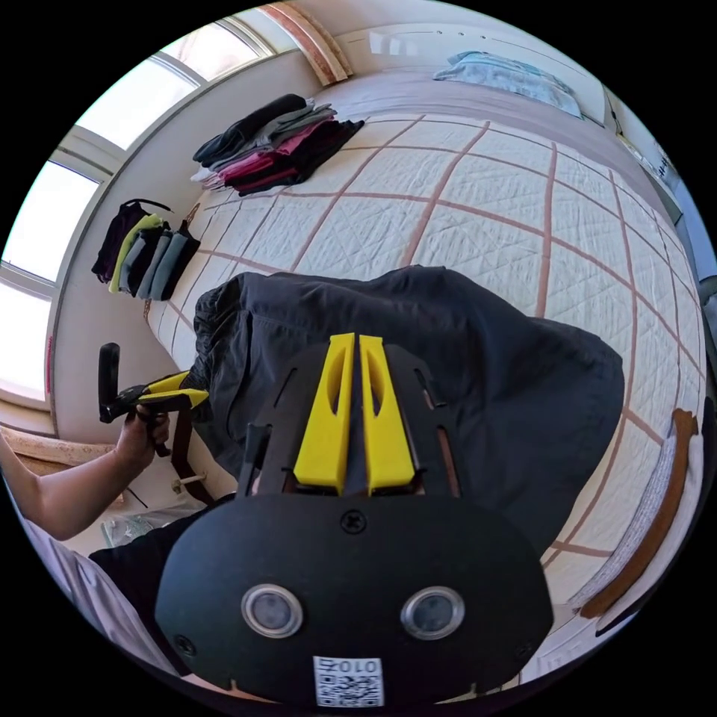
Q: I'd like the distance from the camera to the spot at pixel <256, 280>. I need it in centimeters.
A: 30.5 cm
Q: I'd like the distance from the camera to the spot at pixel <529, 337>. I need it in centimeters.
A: 17.9 cm
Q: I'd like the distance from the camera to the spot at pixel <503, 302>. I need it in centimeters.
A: 18.8 cm
